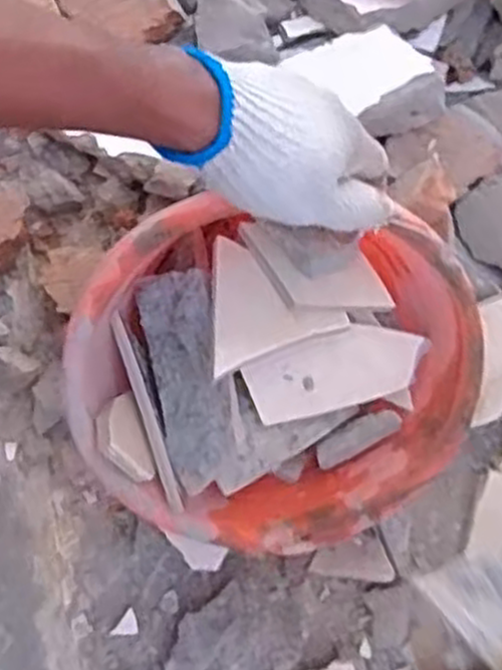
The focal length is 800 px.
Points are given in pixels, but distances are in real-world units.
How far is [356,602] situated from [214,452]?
21.6 centimetres

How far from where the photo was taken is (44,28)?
0.316m

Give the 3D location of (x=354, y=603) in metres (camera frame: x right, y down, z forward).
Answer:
(0.076, 0.196, 0.648)

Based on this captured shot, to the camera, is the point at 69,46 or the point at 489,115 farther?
the point at 489,115

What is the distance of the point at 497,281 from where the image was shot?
0.649 m

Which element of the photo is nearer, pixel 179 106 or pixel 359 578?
pixel 179 106

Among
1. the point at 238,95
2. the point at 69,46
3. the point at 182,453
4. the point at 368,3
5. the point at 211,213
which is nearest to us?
the point at 69,46

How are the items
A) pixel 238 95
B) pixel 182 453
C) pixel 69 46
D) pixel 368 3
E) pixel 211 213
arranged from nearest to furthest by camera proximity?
pixel 69 46 < pixel 238 95 < pixel 211 213 < pixel 182 453 < pixel 368 3

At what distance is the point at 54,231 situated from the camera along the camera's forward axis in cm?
67.5

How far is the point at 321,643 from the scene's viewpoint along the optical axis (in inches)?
25.46

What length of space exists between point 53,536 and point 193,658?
13.9cm

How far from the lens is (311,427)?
540 mm

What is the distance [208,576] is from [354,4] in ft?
1.521

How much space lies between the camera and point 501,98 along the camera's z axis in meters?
0.656

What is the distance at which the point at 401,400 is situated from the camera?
551 millimetres

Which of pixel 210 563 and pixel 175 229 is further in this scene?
pixel 210 563

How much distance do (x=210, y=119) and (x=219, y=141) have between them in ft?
0.040

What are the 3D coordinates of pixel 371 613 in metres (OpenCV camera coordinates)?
(0.088, 0.202, 0.647)

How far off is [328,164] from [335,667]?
1.286ft

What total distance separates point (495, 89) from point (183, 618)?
484 millimetres

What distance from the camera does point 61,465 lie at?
658 millimetres

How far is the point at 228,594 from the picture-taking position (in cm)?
64.4

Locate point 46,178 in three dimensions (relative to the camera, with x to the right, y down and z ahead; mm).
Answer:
(-174, -133, 660)
